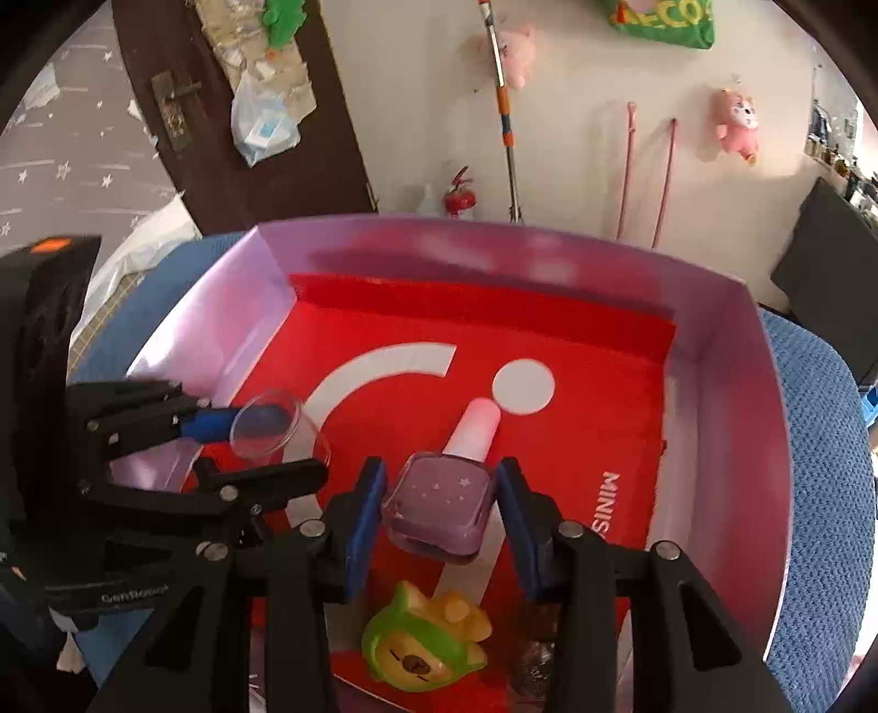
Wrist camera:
Find the true width of the lilac nail polish bottle. Round it.
3 cm
At what distance from the camera does the lilac nail polish bottle appear? Round it.
10 cm
